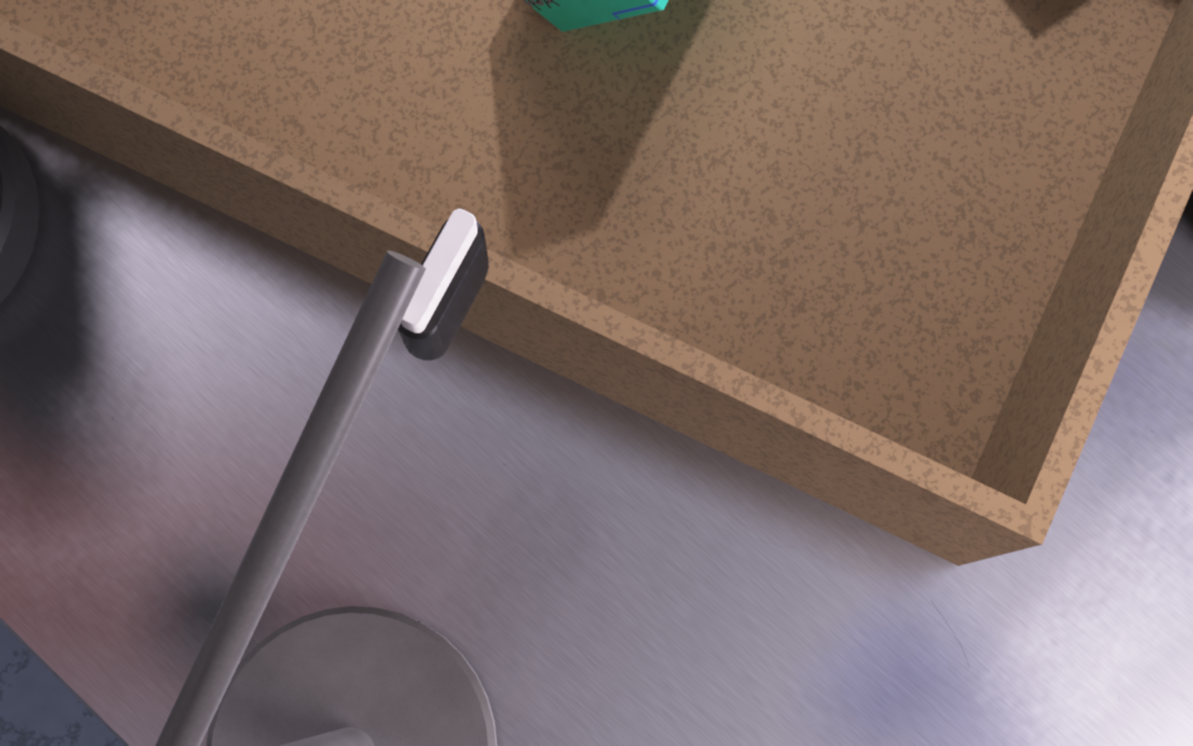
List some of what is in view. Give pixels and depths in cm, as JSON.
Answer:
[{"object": "plug", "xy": [445, 286], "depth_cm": 31.6}]

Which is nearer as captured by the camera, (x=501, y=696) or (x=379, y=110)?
(x=501, y=696)

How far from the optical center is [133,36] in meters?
0.671

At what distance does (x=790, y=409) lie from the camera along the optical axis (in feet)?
1.692

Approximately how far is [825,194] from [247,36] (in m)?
0.288

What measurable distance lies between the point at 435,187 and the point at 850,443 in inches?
9.80

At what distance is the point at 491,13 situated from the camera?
674mm

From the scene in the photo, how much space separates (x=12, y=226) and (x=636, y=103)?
0.955ft

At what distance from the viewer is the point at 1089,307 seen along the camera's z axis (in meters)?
0.558

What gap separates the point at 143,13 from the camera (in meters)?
0.674

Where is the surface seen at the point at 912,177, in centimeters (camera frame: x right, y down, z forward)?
(14.9, -9.2, 65.7)

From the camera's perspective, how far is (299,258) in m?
0.652

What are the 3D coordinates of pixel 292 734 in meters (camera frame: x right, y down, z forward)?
(-0.130, 0.155, 0.595)

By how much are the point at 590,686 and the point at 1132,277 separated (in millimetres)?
283

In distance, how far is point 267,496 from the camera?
630 mm

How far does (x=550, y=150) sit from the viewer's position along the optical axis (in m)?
0.660

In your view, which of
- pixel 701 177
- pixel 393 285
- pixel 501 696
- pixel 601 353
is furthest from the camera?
pixel 701 177
